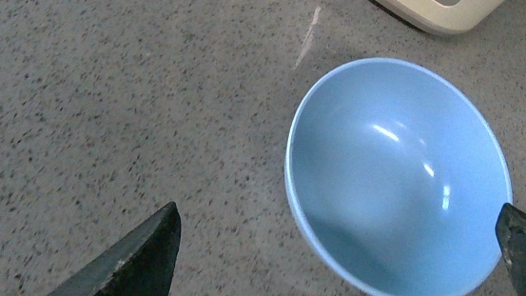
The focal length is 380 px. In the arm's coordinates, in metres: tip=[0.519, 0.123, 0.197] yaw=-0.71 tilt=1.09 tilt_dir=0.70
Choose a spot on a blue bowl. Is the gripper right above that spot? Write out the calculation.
Blue bowl: at (398, 181)
Spot straight below the gripper: (244, 290)
Offset right in the image ≈ 0.093 m
Offset up in the image ≈ 0.072 m
Image right, in the arm's axes = (cos(yaw), sin(yaw)) = (cos(-0.71), sin(-0.71)) = (0.758, -0.652)
Image up, in the arm's axes = (-sin(yaw), cos(yaw)) = (0.652, 0.758)
Move = offset right · image right + offset up · image up = 0.093 · (0.758, -0.652) + 0.072 · (0.652, 0.758) = (0.117, -0.006) m
Goal = tip + move = (0.519, 0.123) + (0.117, -0.006) = (0.636, 0.117) m
Length of the move = √(0.117² + (-0.006)²) = 0.117 m
Lined up (within 0.02 m)? 0.117 ≥ 0.02, so no
